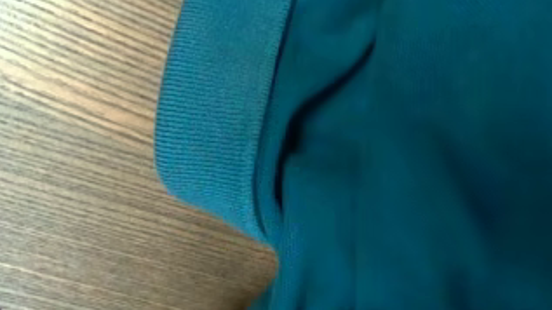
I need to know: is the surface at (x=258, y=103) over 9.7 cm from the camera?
yes

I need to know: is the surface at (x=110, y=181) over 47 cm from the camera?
no

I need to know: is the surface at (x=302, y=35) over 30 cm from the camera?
no

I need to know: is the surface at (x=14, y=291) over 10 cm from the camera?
yes

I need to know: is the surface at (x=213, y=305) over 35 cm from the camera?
no

